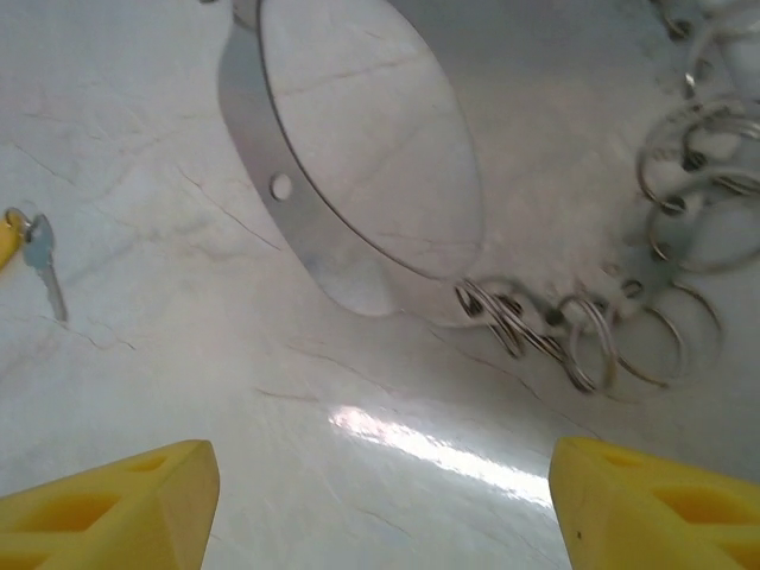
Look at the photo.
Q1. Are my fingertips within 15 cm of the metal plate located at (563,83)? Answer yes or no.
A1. yes

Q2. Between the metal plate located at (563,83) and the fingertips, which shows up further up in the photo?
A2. the metal plate located at (563,83)

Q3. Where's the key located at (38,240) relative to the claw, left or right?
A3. left

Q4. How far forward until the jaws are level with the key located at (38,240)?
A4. 14.3 cm

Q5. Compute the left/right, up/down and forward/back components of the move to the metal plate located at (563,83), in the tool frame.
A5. right by 4.3 cm, then up by 6.7 cm, then forward by 5.2 cm

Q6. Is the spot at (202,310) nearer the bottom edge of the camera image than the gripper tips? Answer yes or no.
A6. no

